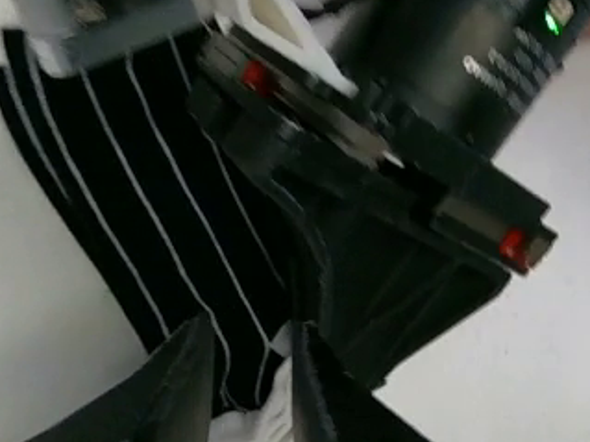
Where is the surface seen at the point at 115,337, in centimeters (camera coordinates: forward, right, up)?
(23.2, -5.8, -3.8)

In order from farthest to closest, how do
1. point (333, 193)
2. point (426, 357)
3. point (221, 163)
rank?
point (426, 357)
point (221, 163)
point (333, 193)

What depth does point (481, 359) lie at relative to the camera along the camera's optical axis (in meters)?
0.323

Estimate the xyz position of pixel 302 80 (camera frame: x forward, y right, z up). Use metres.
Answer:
(0.166, 0.002, 0.032)

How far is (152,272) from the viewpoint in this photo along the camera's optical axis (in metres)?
0.237

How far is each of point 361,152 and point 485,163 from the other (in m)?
0.035

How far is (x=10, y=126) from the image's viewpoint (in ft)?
0.738

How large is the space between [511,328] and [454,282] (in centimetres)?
13.4

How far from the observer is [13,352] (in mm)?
214

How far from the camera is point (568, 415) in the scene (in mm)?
350

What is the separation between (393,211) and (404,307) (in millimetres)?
41

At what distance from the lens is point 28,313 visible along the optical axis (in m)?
0.218

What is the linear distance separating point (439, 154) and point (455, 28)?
3.3cm

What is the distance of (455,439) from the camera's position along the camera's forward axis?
306 mm

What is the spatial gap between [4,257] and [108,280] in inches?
1.27

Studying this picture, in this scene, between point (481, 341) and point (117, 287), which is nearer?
point (117, 287)

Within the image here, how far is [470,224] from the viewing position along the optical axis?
0.649ft

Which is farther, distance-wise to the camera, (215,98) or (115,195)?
(115,195)

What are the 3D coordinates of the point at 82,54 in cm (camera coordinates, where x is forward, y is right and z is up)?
(15.0, -4.4, 3.4)

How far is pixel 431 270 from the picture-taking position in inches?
8.37

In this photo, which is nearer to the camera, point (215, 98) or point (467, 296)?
point (215, 98)

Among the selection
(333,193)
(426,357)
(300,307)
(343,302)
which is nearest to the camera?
(333,193)

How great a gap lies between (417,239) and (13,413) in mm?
128
